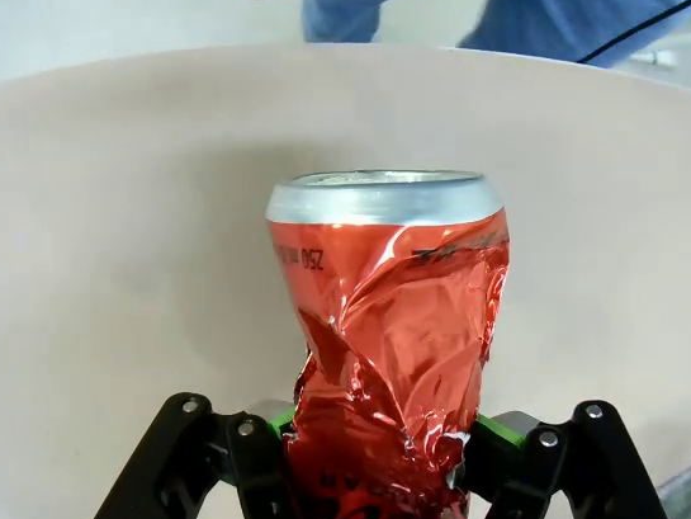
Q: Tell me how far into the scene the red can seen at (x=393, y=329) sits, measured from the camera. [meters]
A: Roughly 0.093 m from the viewpoint.
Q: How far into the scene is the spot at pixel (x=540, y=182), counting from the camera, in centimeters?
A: I'd estimate 19.7 cm.
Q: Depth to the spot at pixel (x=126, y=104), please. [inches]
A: The camera is 6.1 in from the spot at pixel (x=126, y=104).
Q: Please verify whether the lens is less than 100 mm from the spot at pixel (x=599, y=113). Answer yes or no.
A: No
